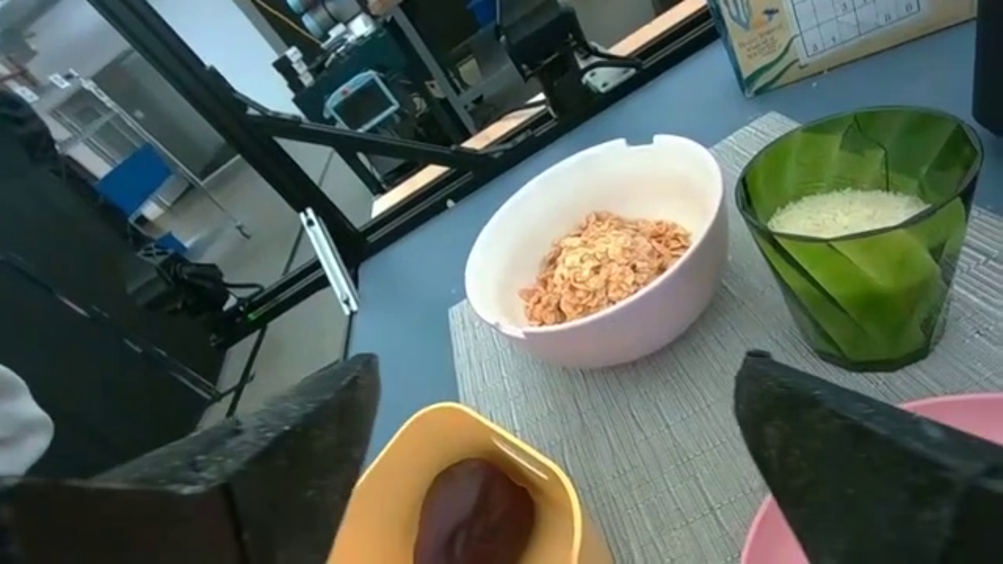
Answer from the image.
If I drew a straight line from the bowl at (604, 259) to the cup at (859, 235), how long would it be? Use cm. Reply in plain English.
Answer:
Taking depth into account, the bowl at (604, 259) and the cup at (859, 235) are 16.3 centimetres apart.
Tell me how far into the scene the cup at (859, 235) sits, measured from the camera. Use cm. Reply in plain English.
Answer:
The range from the camera to the cup at (859, 235) is 19.6 centimetres.
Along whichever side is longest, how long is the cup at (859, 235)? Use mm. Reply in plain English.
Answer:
Tip to tip, the cup at (859, 235) measures about 127 millimetres.
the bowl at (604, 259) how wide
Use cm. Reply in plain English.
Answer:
The real width of the bowl at (604, 259) is roughly 17.3 centimetres.
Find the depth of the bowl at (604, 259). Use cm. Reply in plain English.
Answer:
The bowl at (604, 259) has a depth from the camera of 34.2 centimetres.
